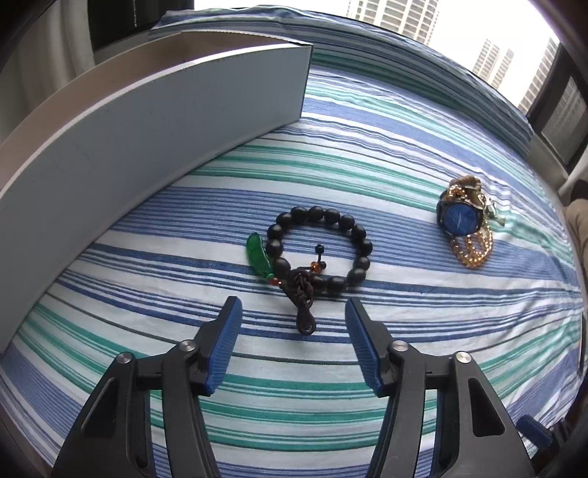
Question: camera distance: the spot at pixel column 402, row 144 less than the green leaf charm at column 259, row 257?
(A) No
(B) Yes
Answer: (A) No

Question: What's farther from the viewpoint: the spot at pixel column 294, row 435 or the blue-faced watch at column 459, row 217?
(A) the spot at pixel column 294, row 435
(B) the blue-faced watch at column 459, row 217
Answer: (B) the blue-faced watch at column 459, row 217

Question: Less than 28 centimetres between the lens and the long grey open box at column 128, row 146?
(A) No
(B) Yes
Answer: (B) Yes

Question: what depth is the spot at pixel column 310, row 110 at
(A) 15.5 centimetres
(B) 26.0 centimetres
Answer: (B) 26.0 centimetres

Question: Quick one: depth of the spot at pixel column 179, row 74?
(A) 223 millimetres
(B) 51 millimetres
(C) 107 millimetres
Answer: (C) 107 millimetres

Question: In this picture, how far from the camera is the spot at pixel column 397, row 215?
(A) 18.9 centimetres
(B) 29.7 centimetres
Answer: (A) 18.9 centimetres

